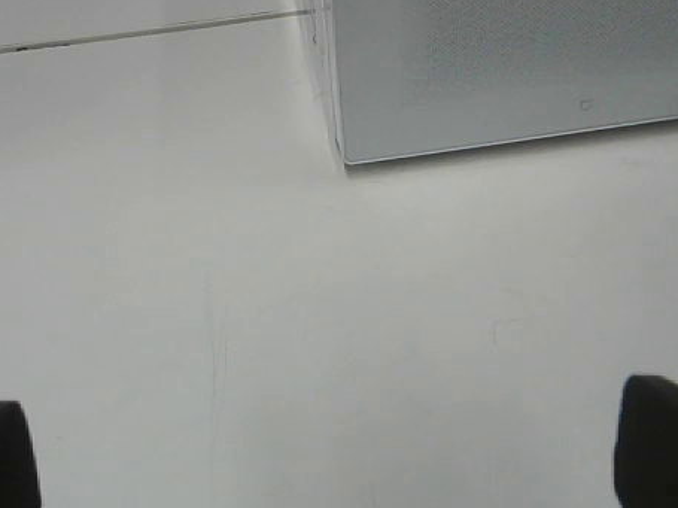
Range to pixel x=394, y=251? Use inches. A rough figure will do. It's about 19 in away.
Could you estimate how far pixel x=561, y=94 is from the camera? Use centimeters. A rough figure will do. 51 cm.
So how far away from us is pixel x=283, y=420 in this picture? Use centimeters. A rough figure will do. 42 cm, roughly.
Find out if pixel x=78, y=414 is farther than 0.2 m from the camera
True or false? true
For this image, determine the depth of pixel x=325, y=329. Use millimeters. 456 mm from the camera.
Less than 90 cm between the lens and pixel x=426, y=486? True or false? true
